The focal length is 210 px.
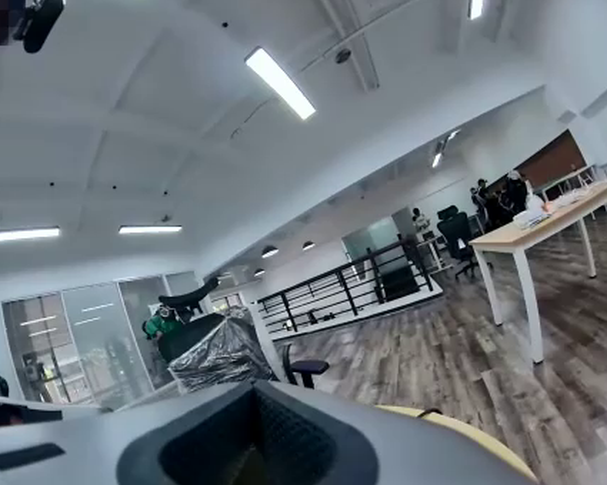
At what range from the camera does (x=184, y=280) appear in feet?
15.315

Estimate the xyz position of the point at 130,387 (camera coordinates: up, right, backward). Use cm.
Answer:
(-266.3, -311.3, -258.0)

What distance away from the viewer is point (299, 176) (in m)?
4.063

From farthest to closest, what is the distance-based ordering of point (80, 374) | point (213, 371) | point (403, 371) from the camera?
point (80, 374) → point (403, 371) → point (213, 371)

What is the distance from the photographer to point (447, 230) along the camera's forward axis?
11.108 ft

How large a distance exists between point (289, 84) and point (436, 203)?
4710 millimetres

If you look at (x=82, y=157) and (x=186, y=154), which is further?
(x=186, y=154)

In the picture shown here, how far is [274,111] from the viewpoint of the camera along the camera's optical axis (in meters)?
3.307

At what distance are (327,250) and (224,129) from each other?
3.577 metres

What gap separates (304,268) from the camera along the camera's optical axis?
5.738 meters

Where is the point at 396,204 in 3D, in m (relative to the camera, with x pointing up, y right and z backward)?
(0.957, 2.303, -5.414)

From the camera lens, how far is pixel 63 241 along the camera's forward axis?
2.599 meters

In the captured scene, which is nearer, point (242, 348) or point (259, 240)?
point (242, 348)

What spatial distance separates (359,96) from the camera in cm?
352.6

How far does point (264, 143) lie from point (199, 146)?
1199 millimetres

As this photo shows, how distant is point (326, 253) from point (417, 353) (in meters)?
3.836

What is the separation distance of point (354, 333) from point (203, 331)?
2.638 m

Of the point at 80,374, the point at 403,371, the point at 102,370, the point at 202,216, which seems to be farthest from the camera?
the point at 202,216

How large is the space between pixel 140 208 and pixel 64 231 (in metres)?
1.709

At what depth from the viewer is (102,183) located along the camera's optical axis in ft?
8.704

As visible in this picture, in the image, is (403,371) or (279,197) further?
(279,197)

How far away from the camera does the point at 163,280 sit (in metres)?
4.170

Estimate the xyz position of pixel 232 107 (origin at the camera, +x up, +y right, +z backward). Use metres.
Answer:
(2.083, -0.974, -2.950)
